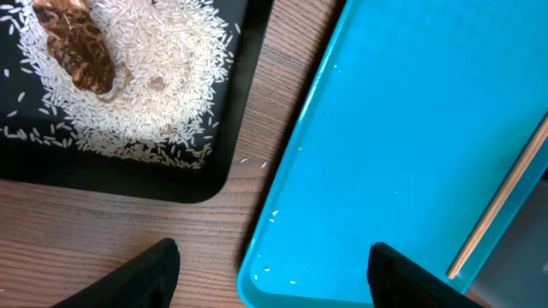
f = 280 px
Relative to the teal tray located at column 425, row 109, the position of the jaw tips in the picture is lower.
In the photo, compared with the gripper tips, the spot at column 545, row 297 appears lower.
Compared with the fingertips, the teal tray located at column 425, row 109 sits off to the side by 143 mm to the right.
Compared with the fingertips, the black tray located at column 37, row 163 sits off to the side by 157 mm to the left.
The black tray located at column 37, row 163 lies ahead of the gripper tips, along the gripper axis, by 90 mm.
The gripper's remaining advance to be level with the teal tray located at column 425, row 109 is 184 mm.
